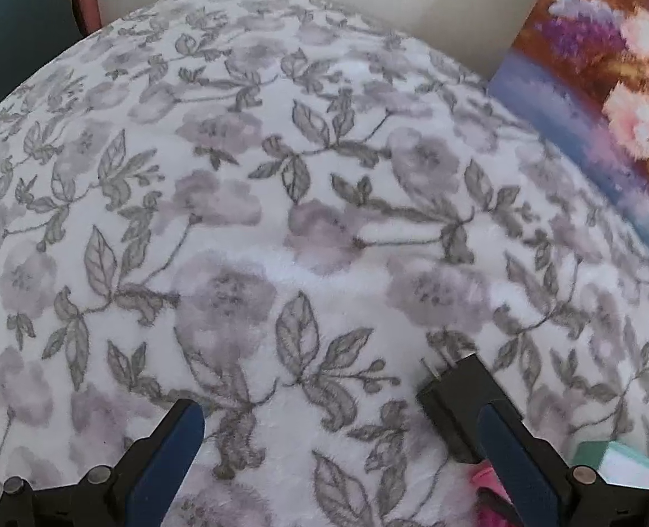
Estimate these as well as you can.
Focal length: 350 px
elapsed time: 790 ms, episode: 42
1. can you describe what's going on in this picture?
a gripper is hovering over a pale, soft-looking fabric printed with flowers and leaves. a small block with metal prongs lies near the right finger, with something pink and a pale green and white item partly hidden close by. a colourful painterly floral surface shows in the top right corner.
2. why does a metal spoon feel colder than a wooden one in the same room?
metal conducts heat away from your hand faster than wood does.
3. what is distance of the spot at pixel (619, 379) to the camera
20.2 cm
4. distance camera the point @ (491, 504)
14.5 cm
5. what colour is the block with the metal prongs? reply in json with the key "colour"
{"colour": "black"}
6. Depth reading at the spot at pixel (503, 417)?
8.7 cm
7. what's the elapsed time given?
790 ms
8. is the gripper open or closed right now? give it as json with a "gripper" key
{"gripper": "open"}
9. I'd like to know which is nearer the camera: the blanket @ (227, 201) or the charger @ (455, 406).
the charger
